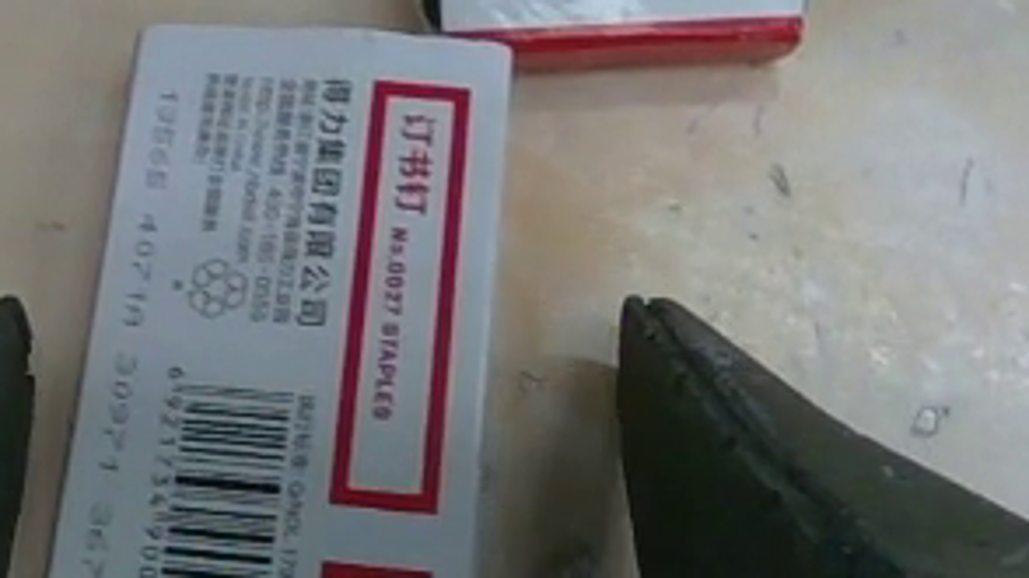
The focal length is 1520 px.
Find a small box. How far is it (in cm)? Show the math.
Position in the image: (267, 509)
Edges: (87, 359), (485, 397)
Apparent size = sqrt((485 - 87)**2 + (397 - 359)**2) = 400 px
True size ~ 3.8 cm
Depth = focal length * true size / apparent size = 1520 * 3.8 / 400 = 14.4 cm
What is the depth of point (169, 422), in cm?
14.2
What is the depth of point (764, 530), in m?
0.10
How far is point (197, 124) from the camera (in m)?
0.15
